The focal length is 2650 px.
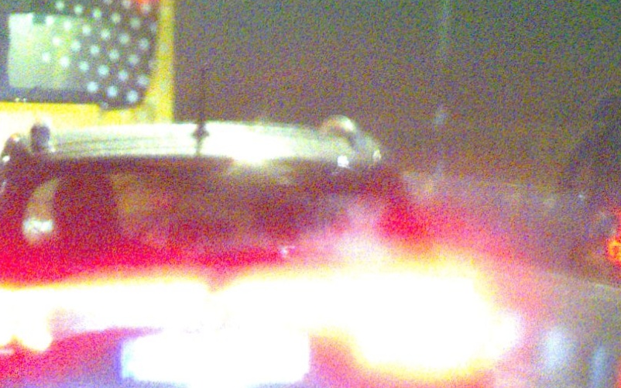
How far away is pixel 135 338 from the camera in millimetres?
7024

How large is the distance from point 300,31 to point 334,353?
86 centimetres

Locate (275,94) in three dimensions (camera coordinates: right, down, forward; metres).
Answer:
(-0.10, -0.27, 7.13)

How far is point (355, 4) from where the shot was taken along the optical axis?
699 cm

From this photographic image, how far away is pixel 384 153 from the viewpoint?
290 inches

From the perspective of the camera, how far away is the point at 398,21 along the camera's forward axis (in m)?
7.10

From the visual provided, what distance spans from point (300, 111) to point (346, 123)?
23 cm

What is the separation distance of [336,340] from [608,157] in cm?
1426

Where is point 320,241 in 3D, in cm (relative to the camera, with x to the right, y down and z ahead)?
(3, 13, 713)

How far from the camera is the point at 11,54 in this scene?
75.0 feet

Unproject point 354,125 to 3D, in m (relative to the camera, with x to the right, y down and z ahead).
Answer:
(0.12, -0.18, 7.15)

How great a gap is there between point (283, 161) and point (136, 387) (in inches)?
29.5

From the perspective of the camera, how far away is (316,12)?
708 centimetres

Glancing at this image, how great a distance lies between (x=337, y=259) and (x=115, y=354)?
649 mm

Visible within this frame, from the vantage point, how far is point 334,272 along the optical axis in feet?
23.2

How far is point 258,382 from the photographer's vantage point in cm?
703

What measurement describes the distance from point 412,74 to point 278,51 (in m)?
0.37

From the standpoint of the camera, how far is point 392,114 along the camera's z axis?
23.5ft
